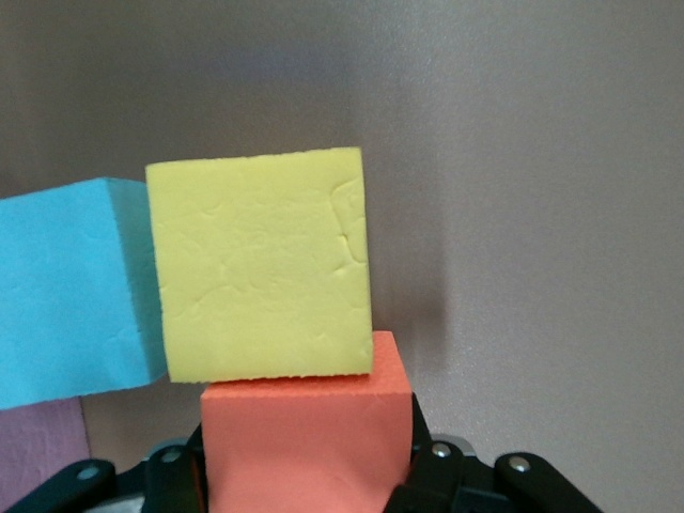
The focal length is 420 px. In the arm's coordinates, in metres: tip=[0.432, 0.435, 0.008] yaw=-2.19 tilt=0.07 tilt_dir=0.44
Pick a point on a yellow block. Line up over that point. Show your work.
Yellow block: pixel (260, 235)
Going straight down, the gripper lands at: (317, 408)
Offset right in the picture ~ -0.008 m
Offset up in the picture ~ 0.070 m
Picture right, in the arm's axes = (cos(yaw), sin(yaw)) = (cos(-2.19), sin(-2.19)) = (-0.580, -0.814)
Picture up, in the arm's axes = (-sin(yaw), cos(yaw)) = (0.814, -0.580)
Move = offset right * picture right + offset up * picture up = -0.008 * (-0.580, -0.814) + 0.070 * (0.814, -0.580) = (0.062, -0.034) m
New position = tip + move = (0.432, 0.435) + (0.062, -0.034) = (0.494, 0.401) m
Length of the move = sqrt(0.062**2 + (-0.034)**2) = 0.071 m
Lined up already (within 0.02 m)? 0.071 >= 0.02, so no
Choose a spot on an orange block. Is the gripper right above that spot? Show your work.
Orange block: pixel (295, 444)
Going straight down, the gripper lands at: (317, 408)
Offset right in the picture ~ 0.000 m
Offset up in the picture ~ 0.012 m (measured in the arm's xy plane; from this camera angle, the point appears below the landing spot)
Picture right, in the arm's axes = (cos(yaw), sin(yaw)) = (cos(-2.19), sin(-2.19)) = (-0.580, -0.814)
Picture up, in the arm's axes = (-sin(yaw), cos(yaw)) = (0.814, -0.580)
Move = offset right * picture right + offset up * picture up = 0.000 * (-0.580, -0.814) + 0.012 * (0.814, -0.580) = (0.010, -0.007) m
New position = tip + move = (0.432, 0.435) + (0.010, -0.007) = (0.442, 0.428) m
Length of the move = sqrt(0.010**2 + (-0.007)**2) = 0.012 m
Lined up (within 0.02 m)? 0.012 < 0.02, so yes
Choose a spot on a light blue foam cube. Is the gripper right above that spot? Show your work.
Light blue foam cube: pixel (79, 291)
Going straight down, the gripper lands at: (317, 408)
Offset right in the picture ~ -0.060 m
Offset up in the picture ~ 0.055 m
Picture right, in the arm's axes = (cos(yaw), sin(yaw)) = (cos(-2.19), sin(-2.19)) = (-0.580, -0.814)
Picture up, in the arm's axes = (-sin(yaw), cos(yaw)) = (0.814, -0.580)
Move = offset right * picture right + offset up * picture up = -0.060 * (-0.580, -0.814) + 0.055 * (0.814, -0.580) = (0.080, 0.017) m
New position = tip + move = (0.432, 0.435) + (0.080, 0.017) = (0.512, 0.452) m
Length of the move = sqrt(0.080**2 + 0.017**2) = 0.082 m
Lined up (within 0.02 m)? 0.082 >= 0.02, so no
